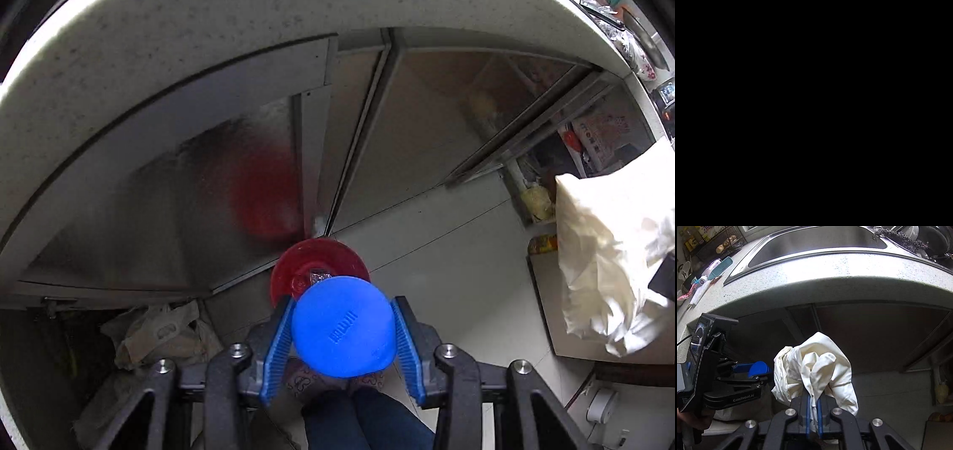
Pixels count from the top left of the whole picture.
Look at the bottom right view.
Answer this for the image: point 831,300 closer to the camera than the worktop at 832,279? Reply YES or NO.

NO

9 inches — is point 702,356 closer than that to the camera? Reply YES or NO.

YES

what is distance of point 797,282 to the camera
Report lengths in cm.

17.7

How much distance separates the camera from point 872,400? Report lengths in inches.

28.5

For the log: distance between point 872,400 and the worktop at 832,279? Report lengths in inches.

32.6

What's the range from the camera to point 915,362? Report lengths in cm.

56.2

